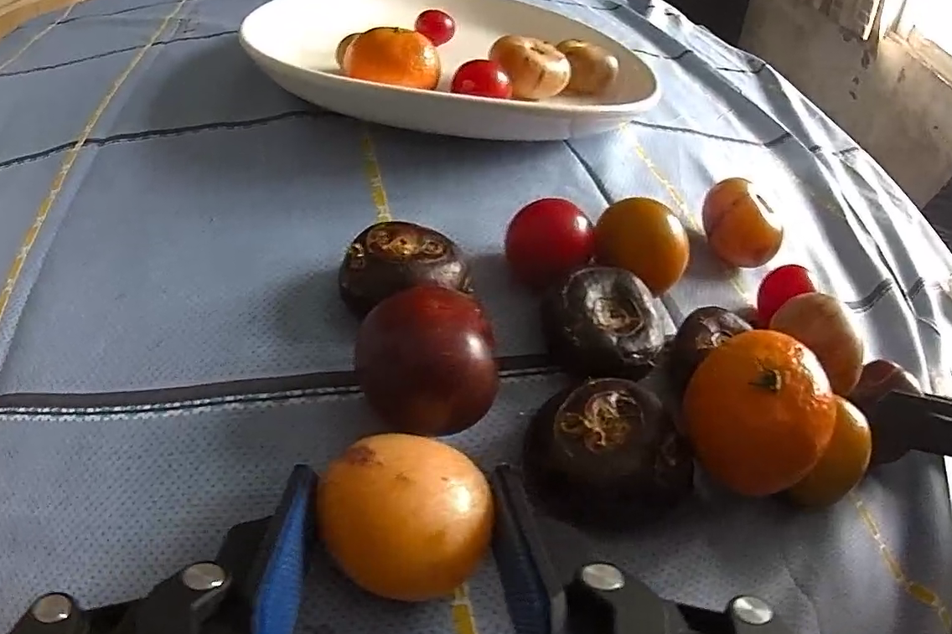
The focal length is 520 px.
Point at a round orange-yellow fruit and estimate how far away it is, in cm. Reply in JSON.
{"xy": [400, 506], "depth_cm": 9.9}
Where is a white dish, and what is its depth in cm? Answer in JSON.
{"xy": [293, 33], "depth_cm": 29.0}
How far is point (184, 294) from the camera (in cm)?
17.0
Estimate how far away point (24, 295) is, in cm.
16.4
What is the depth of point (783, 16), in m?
1.017
